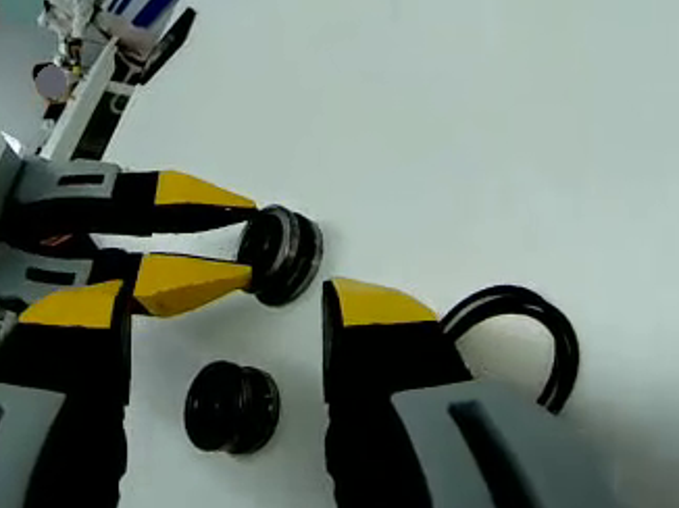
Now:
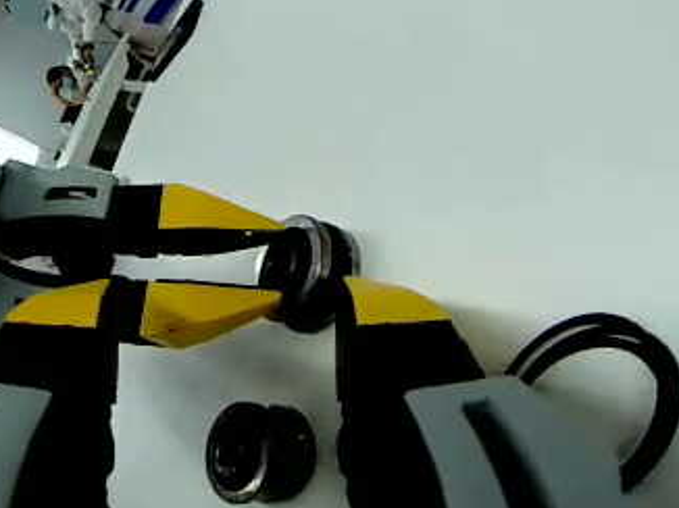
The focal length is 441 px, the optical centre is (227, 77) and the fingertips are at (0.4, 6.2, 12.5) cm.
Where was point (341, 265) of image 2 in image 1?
[307, 249]
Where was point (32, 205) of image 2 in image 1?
[46, 190]
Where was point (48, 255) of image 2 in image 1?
[59, 232]
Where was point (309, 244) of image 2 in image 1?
[281, 229]
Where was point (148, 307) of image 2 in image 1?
[142, 277]
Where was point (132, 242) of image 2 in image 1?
[130, 219]
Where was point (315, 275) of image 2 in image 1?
[284, 255]
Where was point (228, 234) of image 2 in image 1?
[212, 209]
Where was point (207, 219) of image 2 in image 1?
[196, 198]
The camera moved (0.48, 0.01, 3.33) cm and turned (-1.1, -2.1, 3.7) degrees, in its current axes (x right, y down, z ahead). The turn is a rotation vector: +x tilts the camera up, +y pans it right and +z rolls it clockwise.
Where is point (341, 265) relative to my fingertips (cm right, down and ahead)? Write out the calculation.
Same point in image 1: (307, 249)
Lens distortion: too large to triangulate
Depth: about 13.5 cm
Right of the camera: about 3.8 cm
Down from the camera: about 6.3 cm
From the fingertips = (right, down, depth) - fingertips = (3.8, 6.3, 13.5) - (0.4, 6.2, 12.5) = (3.4, 0.1, 1.0) cm
Is that point where the fingertips would close? maybe
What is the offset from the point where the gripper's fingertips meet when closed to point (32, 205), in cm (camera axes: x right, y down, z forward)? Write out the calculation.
Same point in image 1: (46, 190)
Lens distortion: too large to triangulate
Depth: about 17.0 cm
Right of the camera: about -8.3 cm
Down from the camera: about 5.4 cm
From the fingertips = (right, down, depth) - fingertips = (-8.3, 5.4, 17.0) - (0.4, 6.2, 12.5) = (-8.7, -0.8, 4.5) cm
Is that point where the fingertips would close? no
